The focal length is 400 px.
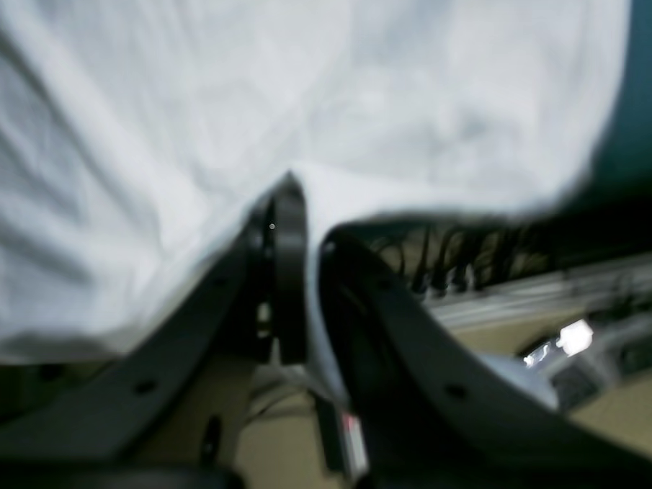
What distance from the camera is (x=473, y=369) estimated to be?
6.2 cm

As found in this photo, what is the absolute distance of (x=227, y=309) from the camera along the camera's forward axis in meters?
0.074

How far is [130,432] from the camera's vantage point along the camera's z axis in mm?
47

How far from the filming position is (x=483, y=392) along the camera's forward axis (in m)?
0.057

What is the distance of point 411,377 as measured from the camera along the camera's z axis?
6.1 cm

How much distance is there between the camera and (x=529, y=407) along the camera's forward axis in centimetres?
5.5
